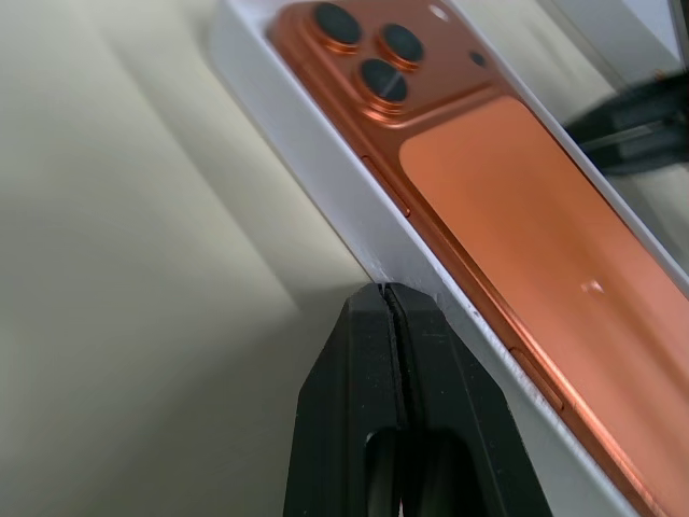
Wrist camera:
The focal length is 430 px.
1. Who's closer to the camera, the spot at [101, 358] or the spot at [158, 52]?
The spot at [101, 358]
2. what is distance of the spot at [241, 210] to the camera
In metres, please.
0.101 m
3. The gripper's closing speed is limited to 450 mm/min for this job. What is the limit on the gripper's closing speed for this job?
The gripper's closing speed is limited to 450 mm/min.
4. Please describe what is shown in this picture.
An orange smartphone lies face down in an open white box on a pale surface, with a black gripper beside the box and another dark object on its far side.
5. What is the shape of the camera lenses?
The camera lenses are circular.
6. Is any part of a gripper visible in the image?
Yes, it is visible.
